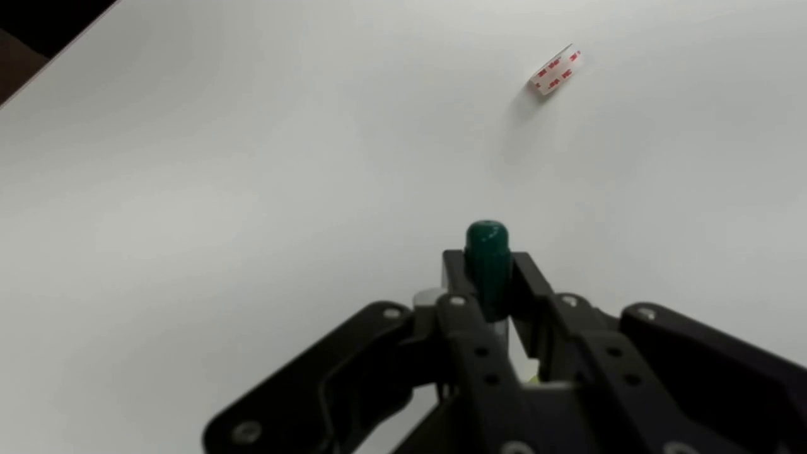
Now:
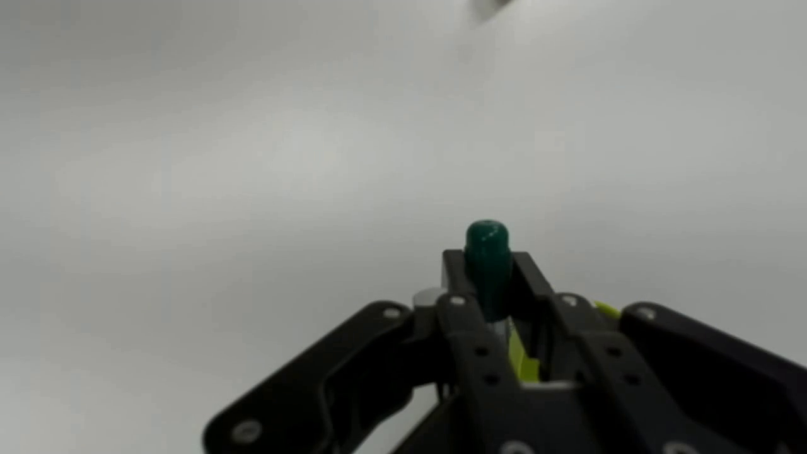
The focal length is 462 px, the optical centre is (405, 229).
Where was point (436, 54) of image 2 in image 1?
[482, 159]
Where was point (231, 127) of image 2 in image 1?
[310, 248]
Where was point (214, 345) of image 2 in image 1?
hidden
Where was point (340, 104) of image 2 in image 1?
[401, 216]
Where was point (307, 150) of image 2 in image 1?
[376, 260]
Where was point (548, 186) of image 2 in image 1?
[584, 268]
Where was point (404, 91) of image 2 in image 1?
[455, 197]
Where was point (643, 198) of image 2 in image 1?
[668, 269]
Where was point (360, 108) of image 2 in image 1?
[418, 218]
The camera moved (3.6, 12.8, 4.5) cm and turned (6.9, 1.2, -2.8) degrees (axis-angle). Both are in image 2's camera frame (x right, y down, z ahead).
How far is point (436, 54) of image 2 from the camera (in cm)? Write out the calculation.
In image 1: (482, 159)
Lens distortion: small
With the camera's turn undone = (482, 159) rotated by (-6.9, -1.2, 2.8) degrees = (473, 219)
Parallax in y = 219 - 54 = 165 px
Pixels from centre = 219 - 229 = -10 px
Depth = (focal length × move down - pixels from centre × move ahead) / parallax = (462 × 12.8 - (-10) × 4.5) / 165 = (5913.6 - (-45)) / 165 = 5958.6 / 165 = 36.1 cm
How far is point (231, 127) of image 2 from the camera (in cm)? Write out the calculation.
In image 1: (310, 248)
Lens distortion: small
With the camera's turn undone = (310, 248) rotated by (-6.9, -1.2, 2.8) degrees = (296, 299)
Parallax in y = 299 - 127 = 172 px
Pixels from centre = 299 - 229 = 70 px
Depth = (focal length × move down - pixels from centre × move ahead) / parallax = (462 × 12.8 - 70 × 4.5) / 172 = (5913.6 - 315) / 172 = 5598.6 / 172 = 32.6 cm
